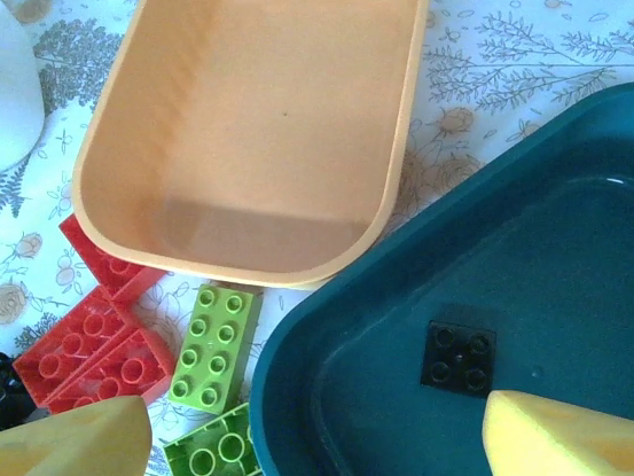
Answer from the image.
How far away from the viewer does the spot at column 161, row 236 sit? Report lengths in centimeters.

27.1 centimeters

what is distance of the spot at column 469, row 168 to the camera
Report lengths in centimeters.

26.4 centimeters

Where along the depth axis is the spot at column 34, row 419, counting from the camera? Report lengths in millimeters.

250 millimeters

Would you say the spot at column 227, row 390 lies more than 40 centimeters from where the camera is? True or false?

False

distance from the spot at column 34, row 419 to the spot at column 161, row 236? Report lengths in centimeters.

12.6 centimeters

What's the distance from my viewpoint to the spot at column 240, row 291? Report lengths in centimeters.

23.9 centimeters

